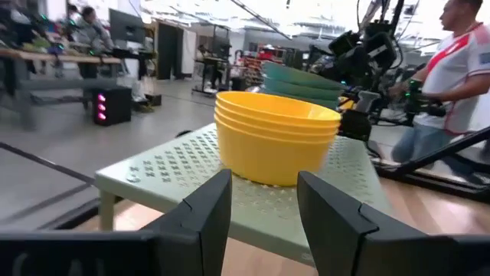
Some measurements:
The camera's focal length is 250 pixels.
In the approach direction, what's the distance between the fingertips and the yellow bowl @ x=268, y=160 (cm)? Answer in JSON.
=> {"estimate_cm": 9.3}
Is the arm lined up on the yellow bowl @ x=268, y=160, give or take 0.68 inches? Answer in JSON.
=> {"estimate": false}
